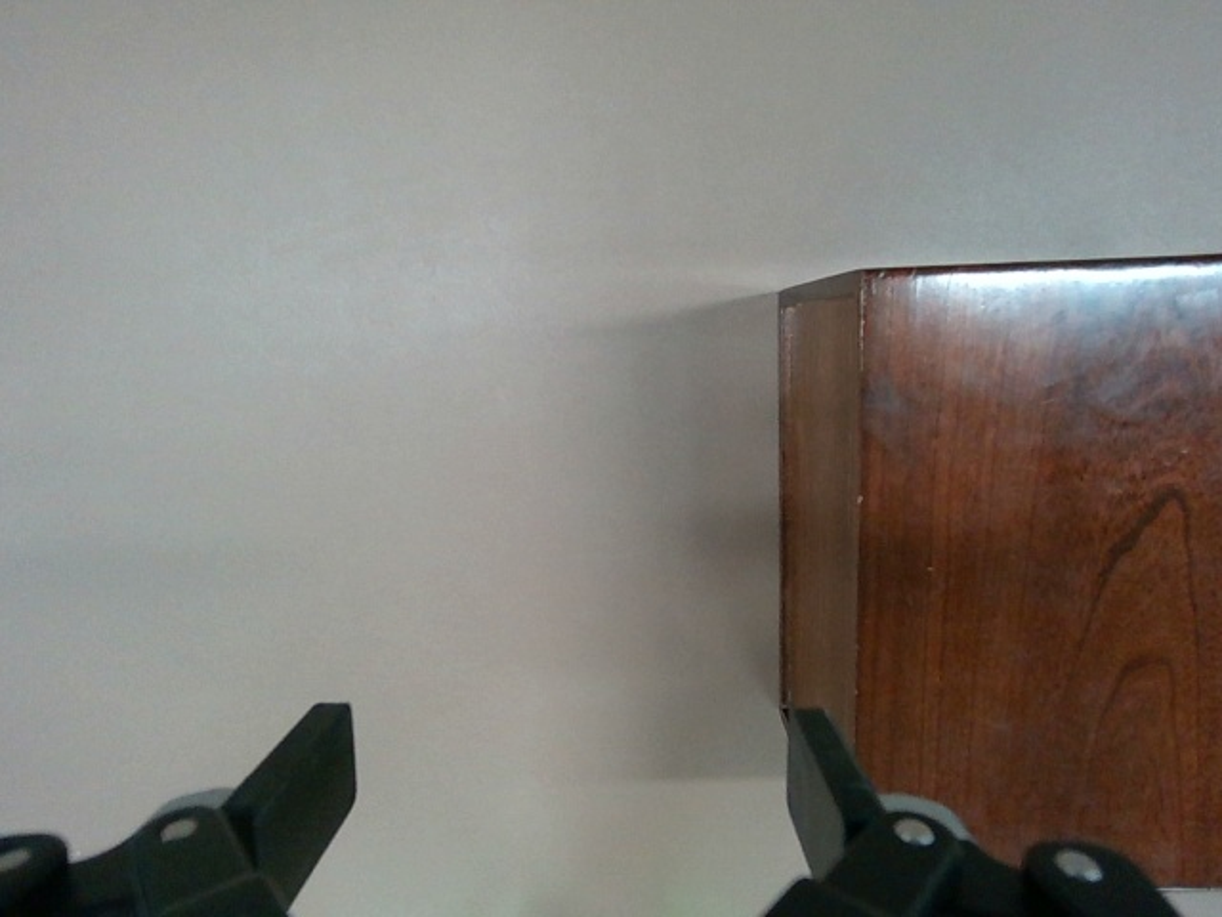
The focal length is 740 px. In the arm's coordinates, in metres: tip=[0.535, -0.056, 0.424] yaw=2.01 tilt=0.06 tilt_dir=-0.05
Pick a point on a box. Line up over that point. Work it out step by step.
Box: at (1032, 574)
Where the gripper would land: (620, 468)
Error right in the image ≈ 0.216 m
Error up in the image ≈ -0.026 m
Image right, in the arm's axes = (cos(yaw), sin(yaw)) = (cos(2.01), sin(2.01)) = (-0.425, 0.905)
Image up, in the arm's axes = (-sin(yaw), cos(yaw)) = (-0.905, -0.425)
Move = error right * image right + error up * image up = 0.216 * (-0.425, 0.905) + (-0.026) * (-0.905, -0.425) = (-0.068, 0.207) m
Target = tip + move = (0.535, -0.056) + (-0.068, 0.207) = (0.467, 0.151) m
Distance to move = sqrt((-0.068)^2 + 0.207^2) = 0.218 m
Lined up before moving (within 0.02 m)? 0.218 >= 0.02, so no
